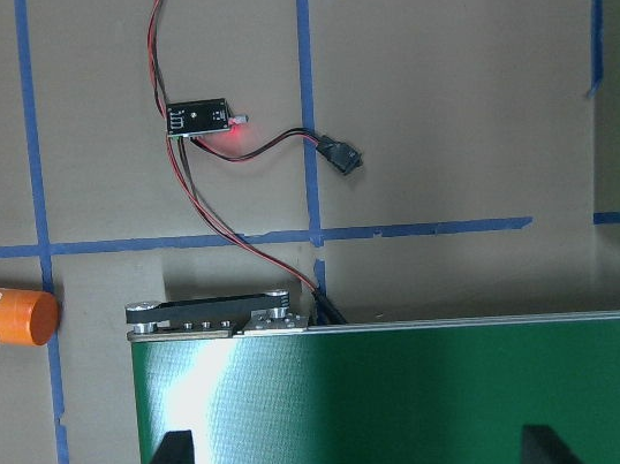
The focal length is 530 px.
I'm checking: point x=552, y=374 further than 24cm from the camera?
Yes
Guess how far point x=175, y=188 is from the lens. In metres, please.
About 0.464m
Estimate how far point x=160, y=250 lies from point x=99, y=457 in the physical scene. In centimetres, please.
About 19.8cm
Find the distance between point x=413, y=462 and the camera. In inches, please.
About 15.4in
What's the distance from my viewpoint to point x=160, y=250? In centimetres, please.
About 46.7cm
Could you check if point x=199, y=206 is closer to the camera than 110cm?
Yes
